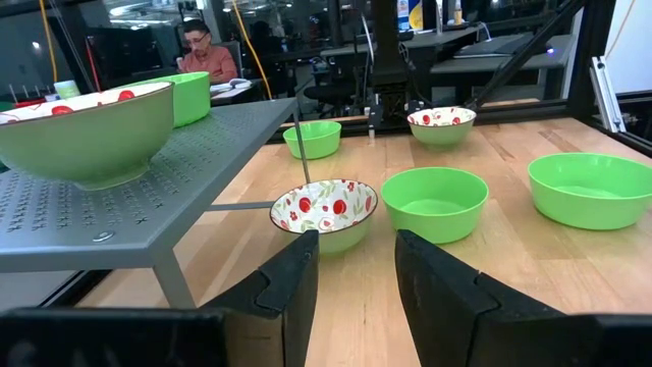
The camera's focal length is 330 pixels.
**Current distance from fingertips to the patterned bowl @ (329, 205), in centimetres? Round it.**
32

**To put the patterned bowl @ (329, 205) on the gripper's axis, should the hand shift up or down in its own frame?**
down

